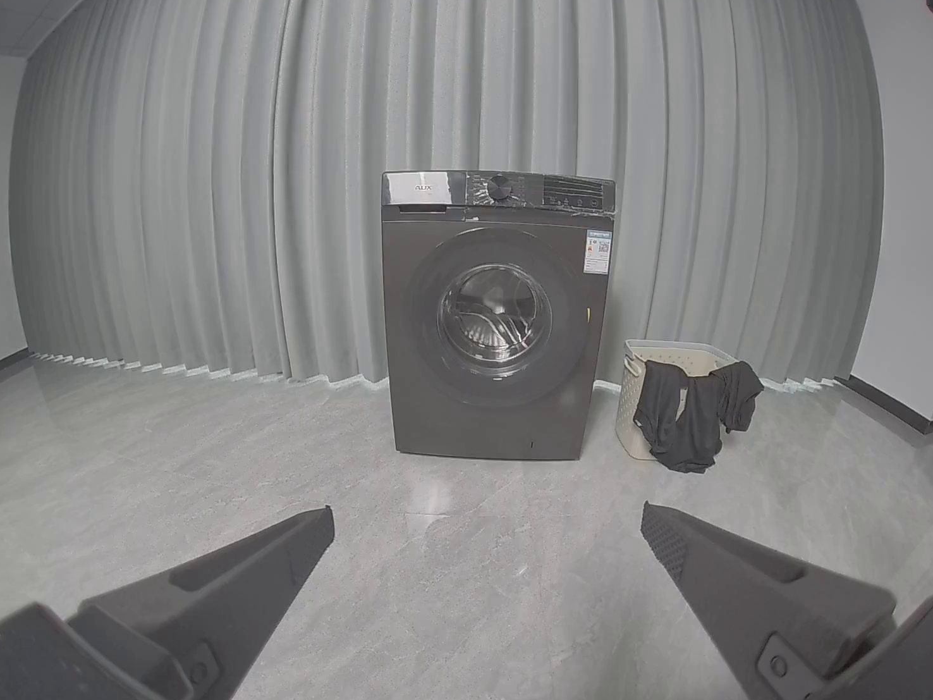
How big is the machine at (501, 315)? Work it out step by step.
Physical span ≈ 58.0 cm
Edge pixels: (386, 312), (603, 318)
Apparent span = √((603 - 386)² + (318 - 312)²) = 217 px
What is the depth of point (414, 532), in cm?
73.7
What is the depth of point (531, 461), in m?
1.01
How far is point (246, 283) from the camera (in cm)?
130.1
